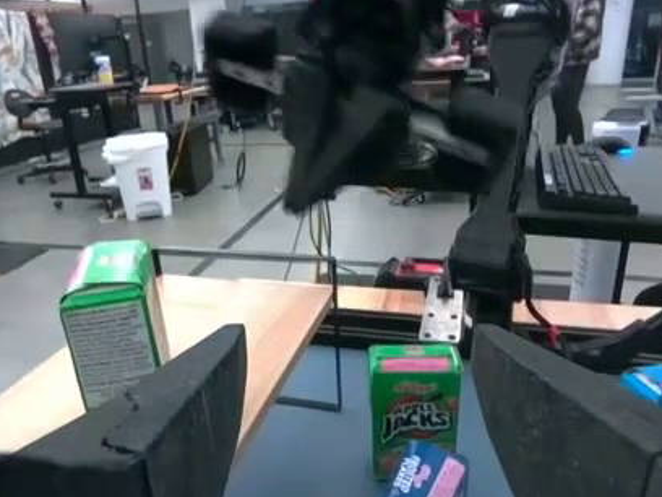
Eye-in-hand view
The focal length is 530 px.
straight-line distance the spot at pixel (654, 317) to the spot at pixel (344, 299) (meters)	0.41
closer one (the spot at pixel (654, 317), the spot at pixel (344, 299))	spot at pixel (654, 317)
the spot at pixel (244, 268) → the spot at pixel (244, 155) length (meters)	2.44
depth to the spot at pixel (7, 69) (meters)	4.94
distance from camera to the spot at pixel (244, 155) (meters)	5.18
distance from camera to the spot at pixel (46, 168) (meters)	5.11
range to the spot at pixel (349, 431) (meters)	0.55
